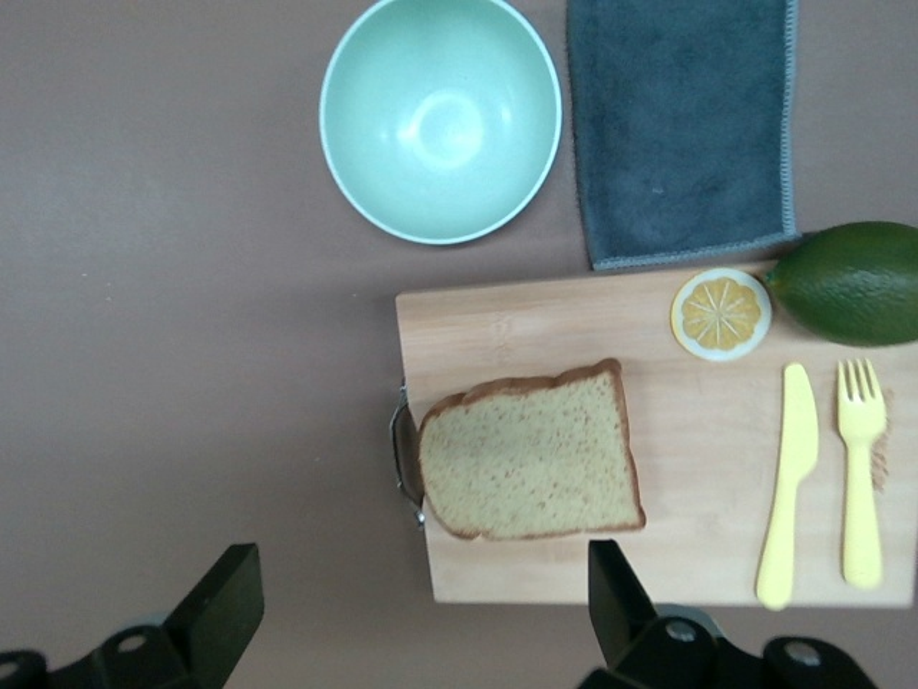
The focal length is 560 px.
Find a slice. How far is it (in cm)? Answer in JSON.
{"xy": [531, 450], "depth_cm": 36.7}
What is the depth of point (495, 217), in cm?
31.6
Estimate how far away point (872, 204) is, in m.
0.328
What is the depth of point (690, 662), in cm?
9.5
